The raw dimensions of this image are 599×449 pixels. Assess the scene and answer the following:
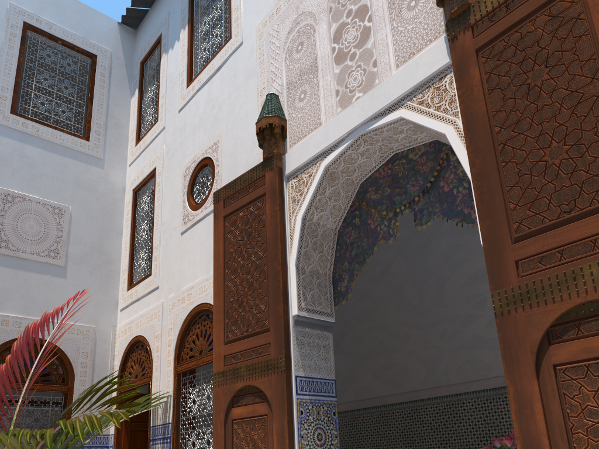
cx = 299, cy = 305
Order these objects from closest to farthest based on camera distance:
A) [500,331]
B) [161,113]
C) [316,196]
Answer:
[500,331], [316,196], [161,113]

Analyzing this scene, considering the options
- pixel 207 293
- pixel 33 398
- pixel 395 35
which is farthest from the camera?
pixel 33 398

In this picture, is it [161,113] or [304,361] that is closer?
[304,361]

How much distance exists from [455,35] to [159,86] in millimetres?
3234

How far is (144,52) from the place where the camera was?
4977 mm

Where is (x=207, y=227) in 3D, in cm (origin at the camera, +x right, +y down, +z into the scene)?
(-62, -52, 342)

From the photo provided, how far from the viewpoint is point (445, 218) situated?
188 inches

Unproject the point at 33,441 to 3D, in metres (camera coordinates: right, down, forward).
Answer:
(-1.24, 0.63, 2.38)

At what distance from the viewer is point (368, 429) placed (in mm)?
5058

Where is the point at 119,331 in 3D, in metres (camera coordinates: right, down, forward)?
(-1.50, 0.22, 4.28)

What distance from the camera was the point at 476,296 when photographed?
4397 millimetres

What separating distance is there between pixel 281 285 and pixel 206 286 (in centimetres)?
88

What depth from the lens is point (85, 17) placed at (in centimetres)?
495

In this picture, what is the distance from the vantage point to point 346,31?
2.62m

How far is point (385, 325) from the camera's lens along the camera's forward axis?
5116mm

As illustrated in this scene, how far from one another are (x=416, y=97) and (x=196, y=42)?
265cm

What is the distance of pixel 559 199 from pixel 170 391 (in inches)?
101

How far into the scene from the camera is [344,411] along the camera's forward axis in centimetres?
535

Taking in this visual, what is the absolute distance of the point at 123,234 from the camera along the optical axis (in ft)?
15.1

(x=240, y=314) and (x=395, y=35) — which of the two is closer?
(x=395, y=35)

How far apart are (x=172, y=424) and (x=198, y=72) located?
2.67 m

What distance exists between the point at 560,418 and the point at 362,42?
1.97 m

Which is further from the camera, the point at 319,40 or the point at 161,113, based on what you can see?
the point at 161,113
